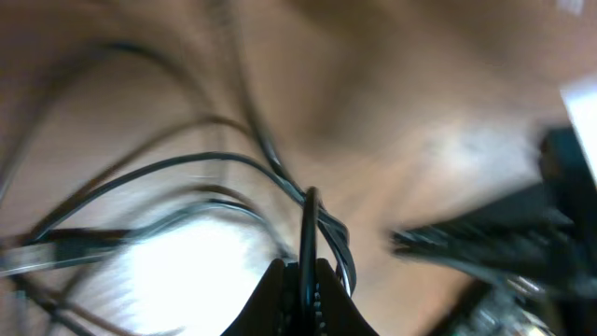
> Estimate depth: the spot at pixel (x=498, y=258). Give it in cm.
~13.5 cm
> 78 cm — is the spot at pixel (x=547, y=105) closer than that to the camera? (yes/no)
yes
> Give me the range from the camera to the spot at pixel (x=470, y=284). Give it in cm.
~37.3 cm
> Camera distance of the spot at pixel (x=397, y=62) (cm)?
~26.3 cm
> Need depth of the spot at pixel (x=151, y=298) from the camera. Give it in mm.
~186 mm
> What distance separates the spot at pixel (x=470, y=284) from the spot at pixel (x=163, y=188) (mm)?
~374 mm
